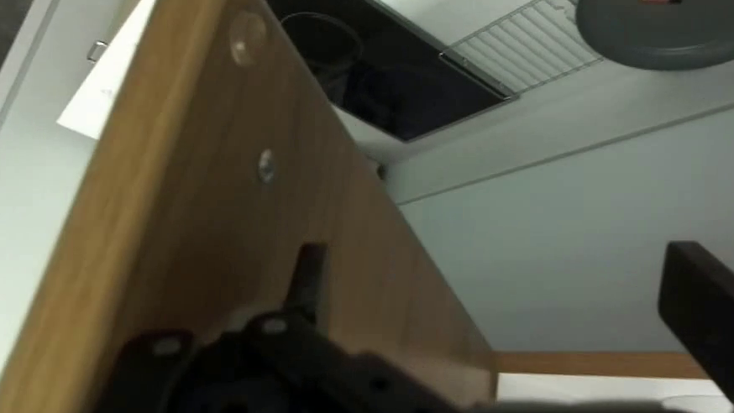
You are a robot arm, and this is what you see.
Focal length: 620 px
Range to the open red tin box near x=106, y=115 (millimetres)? No open red tin box in view, so I can't say.
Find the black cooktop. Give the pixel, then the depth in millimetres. x=411, y=74, 1056mm
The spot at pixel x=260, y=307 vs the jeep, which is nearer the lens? The camera can't see the jeep from here.
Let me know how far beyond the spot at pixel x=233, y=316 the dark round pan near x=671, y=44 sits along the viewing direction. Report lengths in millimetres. Relative to the spot at pixel x=233, y=316, the dark round pan near x=671, y=44 is further back by 673mm.
